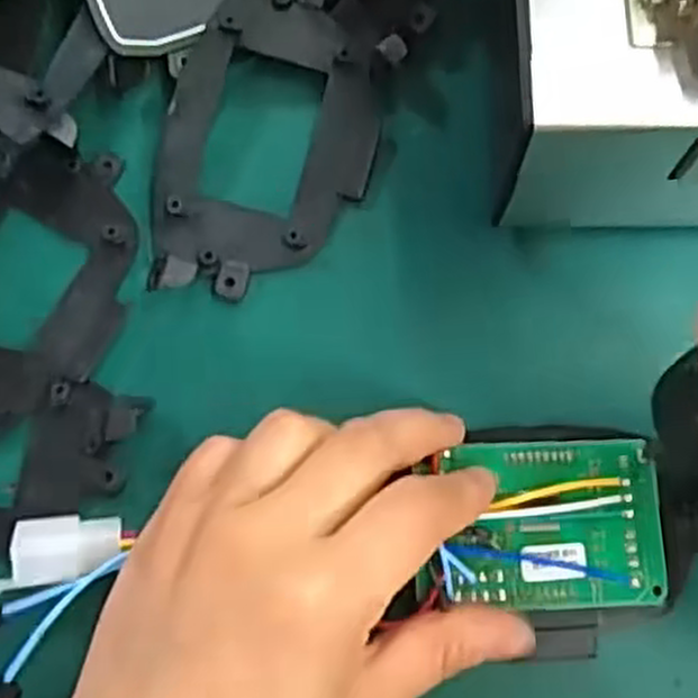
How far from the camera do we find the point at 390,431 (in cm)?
25.6

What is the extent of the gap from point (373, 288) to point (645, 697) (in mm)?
154

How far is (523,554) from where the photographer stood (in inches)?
10.83

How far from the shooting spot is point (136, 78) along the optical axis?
1.051 feet

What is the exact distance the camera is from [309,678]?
22.2cm

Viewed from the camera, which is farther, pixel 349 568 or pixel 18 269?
pixel 18 269

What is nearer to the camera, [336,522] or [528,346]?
[336,522]

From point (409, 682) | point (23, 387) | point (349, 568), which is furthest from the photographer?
point (23, 387)

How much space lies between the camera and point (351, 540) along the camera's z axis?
9.24 inches

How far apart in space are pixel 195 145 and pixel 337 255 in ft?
0.20

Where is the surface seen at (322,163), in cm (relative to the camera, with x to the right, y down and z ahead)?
(-0.9, -6.5, 31.3)

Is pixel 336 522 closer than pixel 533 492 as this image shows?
Yes

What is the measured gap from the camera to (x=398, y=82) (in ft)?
1.04

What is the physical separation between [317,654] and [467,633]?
0.06m

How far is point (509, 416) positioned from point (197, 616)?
121 mm

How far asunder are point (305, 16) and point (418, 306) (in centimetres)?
11.0

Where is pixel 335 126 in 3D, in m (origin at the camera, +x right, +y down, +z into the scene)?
(-0.005, -0.078, 0.314)

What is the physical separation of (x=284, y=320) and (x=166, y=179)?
0.06m

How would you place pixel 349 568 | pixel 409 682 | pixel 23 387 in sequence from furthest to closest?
pixel 23 387 > pixel 409 682 > pixel 349 568

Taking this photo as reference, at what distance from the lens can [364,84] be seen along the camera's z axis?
0.32 meters

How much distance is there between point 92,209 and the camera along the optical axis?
313 millimetres

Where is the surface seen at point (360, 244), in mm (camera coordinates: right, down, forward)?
(4, -36, 308)

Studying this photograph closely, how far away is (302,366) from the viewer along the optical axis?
0.30 metres
